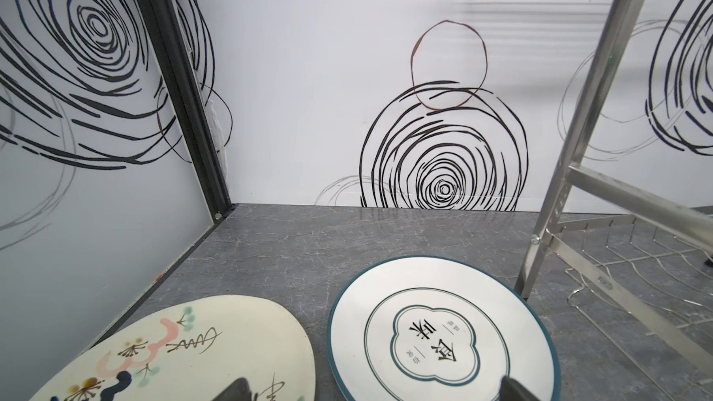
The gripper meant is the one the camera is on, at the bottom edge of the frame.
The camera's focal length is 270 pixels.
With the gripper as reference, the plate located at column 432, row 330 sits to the right.
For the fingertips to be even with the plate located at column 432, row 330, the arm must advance 13.3 centimetres.
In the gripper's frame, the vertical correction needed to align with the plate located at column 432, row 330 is 10.5 centimetres down.
